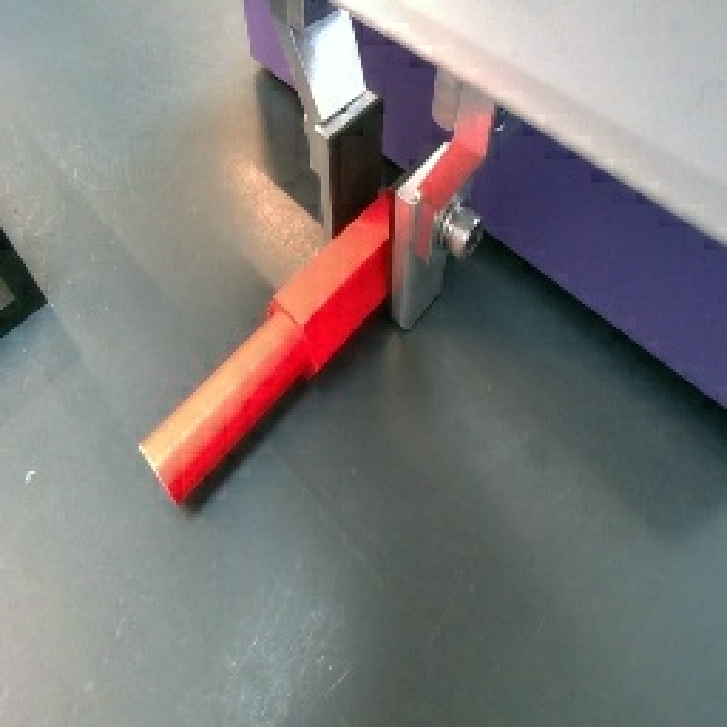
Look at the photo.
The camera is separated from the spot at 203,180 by seventeen centimetres.
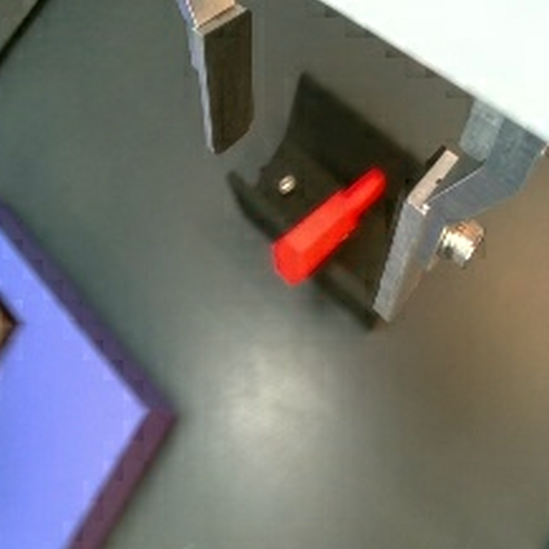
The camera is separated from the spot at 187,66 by thirty-five centimetres.
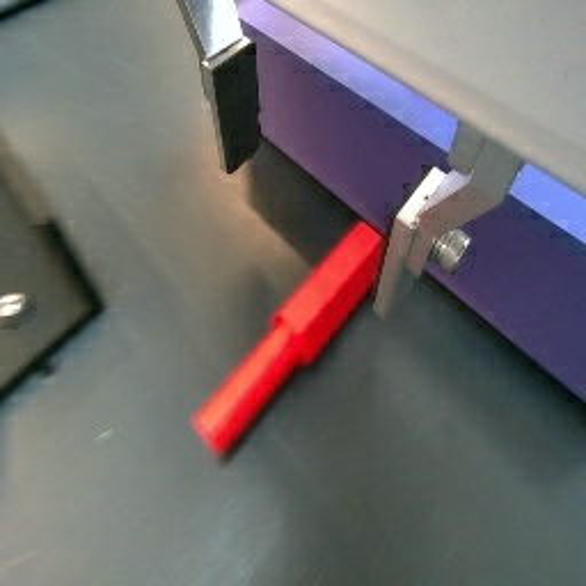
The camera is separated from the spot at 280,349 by fourteen centimetres.
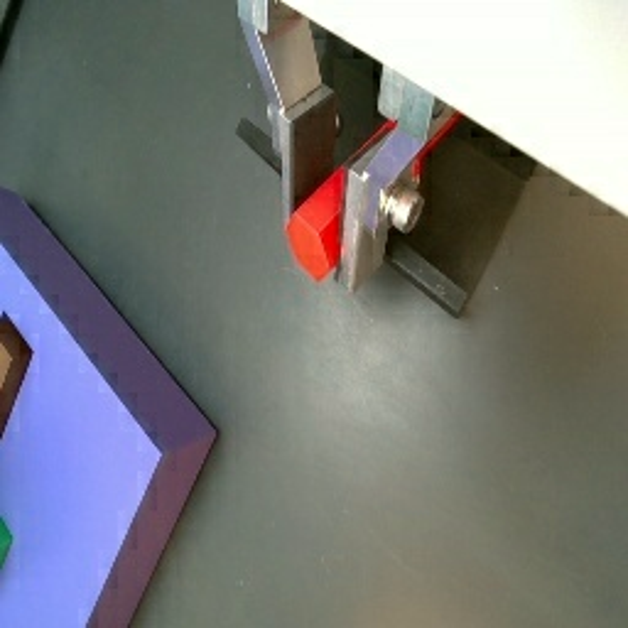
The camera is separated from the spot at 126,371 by twenty-two centimetres.
